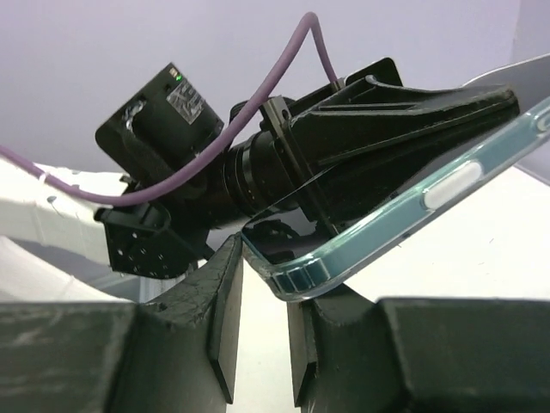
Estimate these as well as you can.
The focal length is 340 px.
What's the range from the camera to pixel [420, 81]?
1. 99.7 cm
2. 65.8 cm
2.
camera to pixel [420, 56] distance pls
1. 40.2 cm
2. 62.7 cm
2.
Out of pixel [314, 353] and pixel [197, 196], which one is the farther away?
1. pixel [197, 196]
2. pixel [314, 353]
1.
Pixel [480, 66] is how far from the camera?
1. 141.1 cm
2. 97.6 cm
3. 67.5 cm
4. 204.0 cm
3.
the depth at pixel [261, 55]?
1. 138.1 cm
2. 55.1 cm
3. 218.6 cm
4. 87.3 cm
2.
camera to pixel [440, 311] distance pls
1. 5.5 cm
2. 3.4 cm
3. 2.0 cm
2.
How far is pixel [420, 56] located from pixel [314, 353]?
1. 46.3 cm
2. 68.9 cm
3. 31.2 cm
2.
